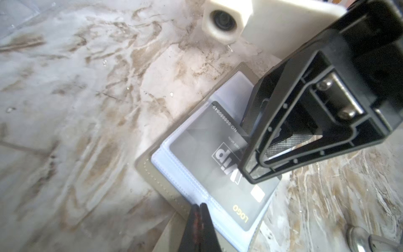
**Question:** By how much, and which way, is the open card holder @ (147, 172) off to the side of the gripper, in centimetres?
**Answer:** Left by 3.6 cm.

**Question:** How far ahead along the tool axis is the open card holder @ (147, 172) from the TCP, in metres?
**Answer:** 0.014 m.

